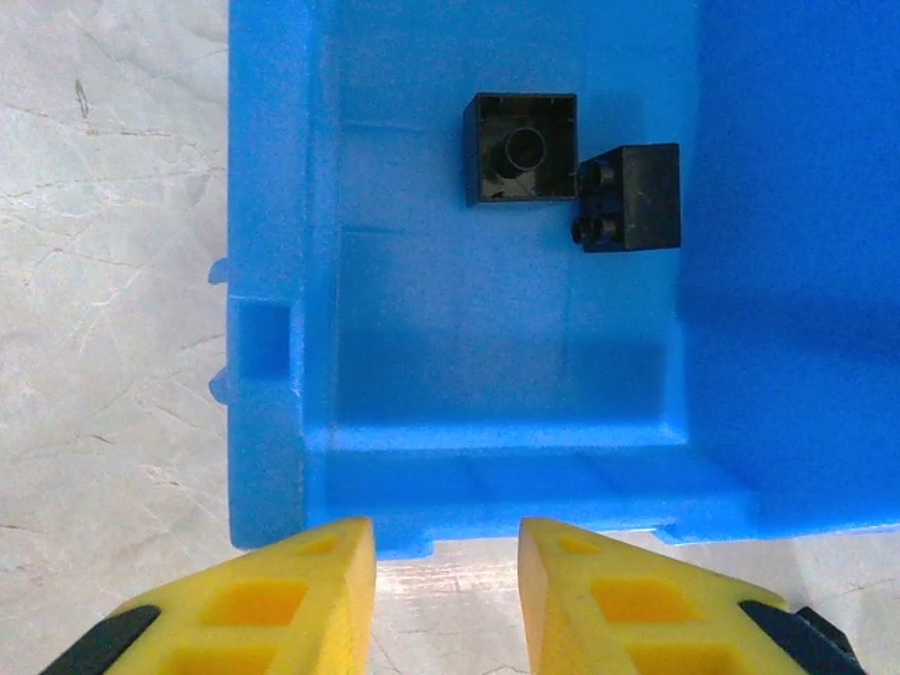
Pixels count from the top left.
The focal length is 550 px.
Is the separation between the blue plastic tray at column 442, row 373 and the tool tip below 20 cm? Answer yes or no.
Yes.
